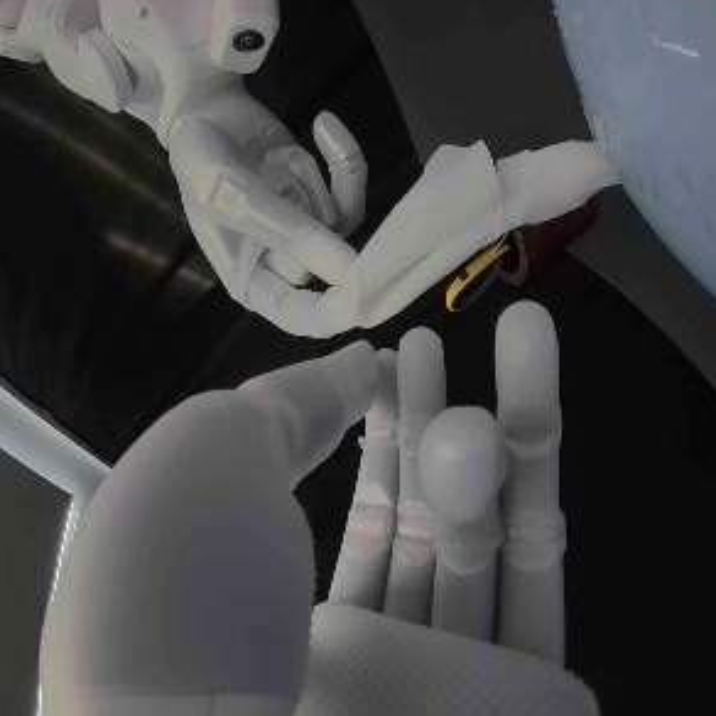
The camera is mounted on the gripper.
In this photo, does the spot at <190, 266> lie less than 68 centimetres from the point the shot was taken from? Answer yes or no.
no
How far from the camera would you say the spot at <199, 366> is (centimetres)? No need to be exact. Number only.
122
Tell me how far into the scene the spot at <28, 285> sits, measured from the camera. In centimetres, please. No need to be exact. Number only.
84
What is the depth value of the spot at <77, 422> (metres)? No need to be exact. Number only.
1.16
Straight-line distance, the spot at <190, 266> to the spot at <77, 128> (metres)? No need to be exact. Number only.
0.51
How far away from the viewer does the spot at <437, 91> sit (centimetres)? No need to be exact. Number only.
46
